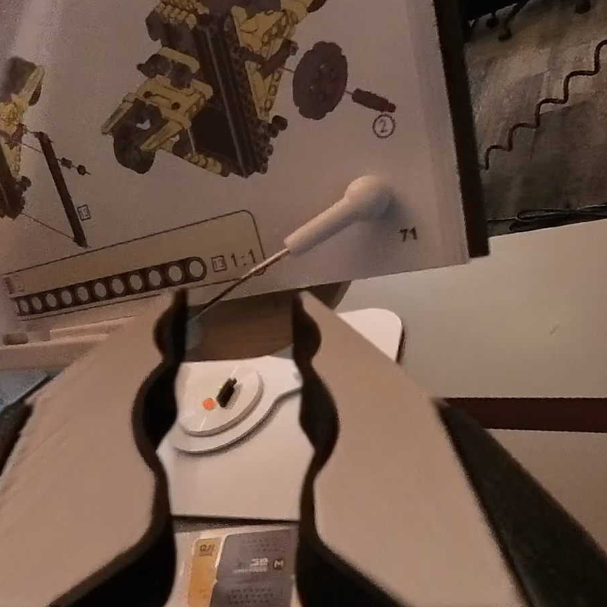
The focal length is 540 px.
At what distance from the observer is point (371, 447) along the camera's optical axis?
8.6cm

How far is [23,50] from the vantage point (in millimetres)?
164

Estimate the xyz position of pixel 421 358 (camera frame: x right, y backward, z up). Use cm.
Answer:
(6.8, -33.1, -3.5)

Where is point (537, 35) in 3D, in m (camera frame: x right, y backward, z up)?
(1.249, -3.283, 1.440)

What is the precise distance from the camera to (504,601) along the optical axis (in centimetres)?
6.4

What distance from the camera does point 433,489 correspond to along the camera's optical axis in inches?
3.11

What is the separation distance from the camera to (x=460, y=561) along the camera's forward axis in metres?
0.069

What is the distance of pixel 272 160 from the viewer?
5.92 inches

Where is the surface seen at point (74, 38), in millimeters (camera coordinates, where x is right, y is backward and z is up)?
(-67, -158, 76)

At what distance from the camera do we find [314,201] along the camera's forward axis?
0.149 metres

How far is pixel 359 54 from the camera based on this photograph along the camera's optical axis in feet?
0.452

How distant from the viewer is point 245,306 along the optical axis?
6.49 inches
